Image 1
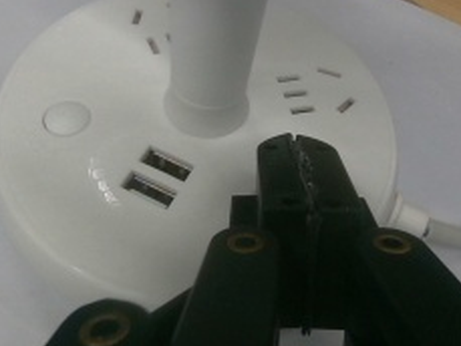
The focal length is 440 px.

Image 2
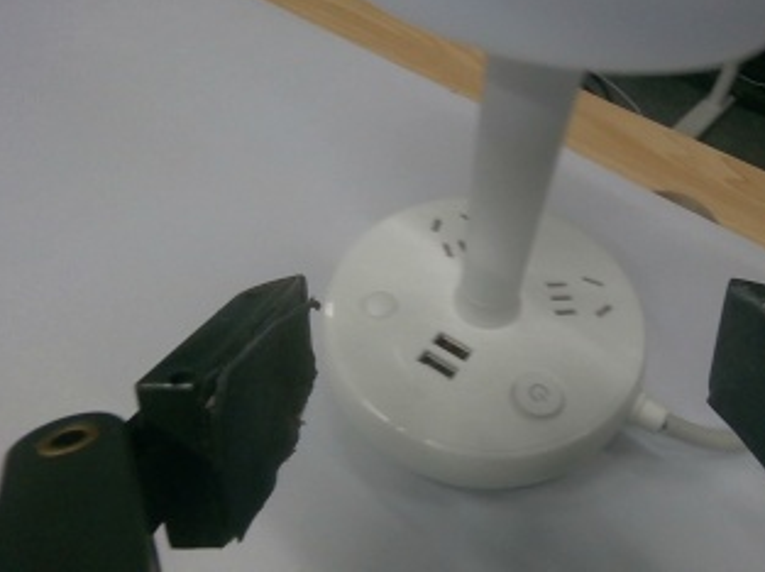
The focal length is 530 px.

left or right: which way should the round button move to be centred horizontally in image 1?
right

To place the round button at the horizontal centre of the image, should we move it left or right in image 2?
left

